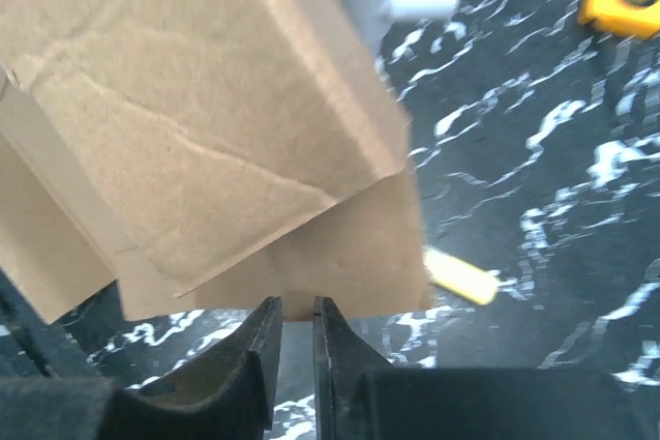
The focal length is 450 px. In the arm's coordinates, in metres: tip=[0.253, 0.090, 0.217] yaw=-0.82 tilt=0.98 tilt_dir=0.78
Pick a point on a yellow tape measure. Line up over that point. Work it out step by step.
Yellow tape measure: pixel (641, 25)
Spot straight below the gripper: (316, 303)
Offset right in the picture ≈ 0.250 m
Offset up in the picture ≈ 0.208 m
Picture right, in the arm's axes = (cos(yaw), sin(yaw)) = (cos(-0.82), sin(-0.82)) = (0.682, -0.731)
Picture up, in the arm's axes = (-sin(yaw), cos(yaw)) = (0.731, 0.682)
Move = offset right × picture right + offset up × picture up = 0.250 × (0.682, -0.731) + 0.208 × (0.731, 0.682) = (0.323, -0.041) m
New position = tip + move = (0.253, 0.090) + (0.323, -0.041) = (0.576, 0.049) m
Length of the move = √(0.323² + (-0.041)²) = 0.326 m
Lined up before the move (within 0.02 m)? 0.326 ≥ 0.02, so no
